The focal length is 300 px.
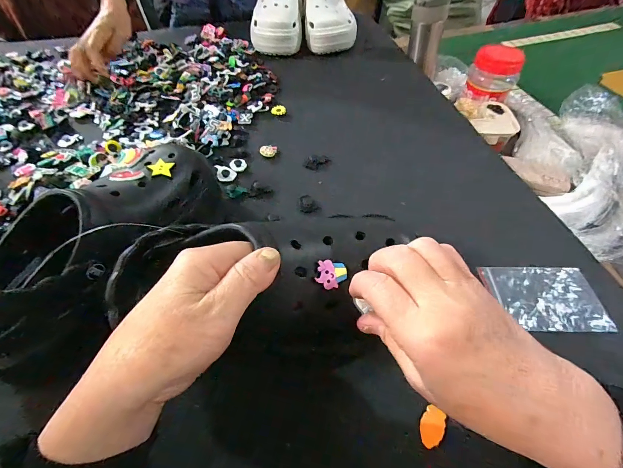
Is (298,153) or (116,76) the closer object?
(298,153)

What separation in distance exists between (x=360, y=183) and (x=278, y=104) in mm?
223

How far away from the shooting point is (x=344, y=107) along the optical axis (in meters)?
0.527

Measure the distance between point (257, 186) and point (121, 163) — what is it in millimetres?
158

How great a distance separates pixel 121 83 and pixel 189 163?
37.0 cm

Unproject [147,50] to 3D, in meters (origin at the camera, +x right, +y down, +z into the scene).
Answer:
(-0.348, -0.390, 0.638)

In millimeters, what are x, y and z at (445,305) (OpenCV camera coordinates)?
(71, 38, 160)

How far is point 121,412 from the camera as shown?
14.5 cm

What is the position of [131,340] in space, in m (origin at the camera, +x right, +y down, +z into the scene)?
(-0.090, 0.053, 0.150)

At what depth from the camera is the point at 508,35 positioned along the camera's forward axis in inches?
42.01

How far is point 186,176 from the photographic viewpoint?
0.317 m

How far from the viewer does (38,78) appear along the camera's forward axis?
0.576 m

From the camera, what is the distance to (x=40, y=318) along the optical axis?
248 millimetres

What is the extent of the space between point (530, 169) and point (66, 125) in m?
0.797

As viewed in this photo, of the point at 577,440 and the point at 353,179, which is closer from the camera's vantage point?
the point at 577,440

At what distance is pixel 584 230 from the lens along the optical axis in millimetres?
489

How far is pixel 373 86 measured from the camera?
1.844 feet

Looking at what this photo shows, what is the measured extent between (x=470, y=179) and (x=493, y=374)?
345 millimetres

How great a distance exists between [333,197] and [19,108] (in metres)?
0.561

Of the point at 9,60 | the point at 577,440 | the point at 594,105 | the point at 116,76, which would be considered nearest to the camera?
the point at 577,440

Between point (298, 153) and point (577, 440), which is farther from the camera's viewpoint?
point (298, 153)

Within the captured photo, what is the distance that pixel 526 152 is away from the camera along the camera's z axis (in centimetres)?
57.1

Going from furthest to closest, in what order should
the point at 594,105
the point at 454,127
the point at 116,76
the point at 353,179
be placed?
1. the point at 594,105
2. the point at 116,76
3. the point at 454,127
4. the point at 353,179
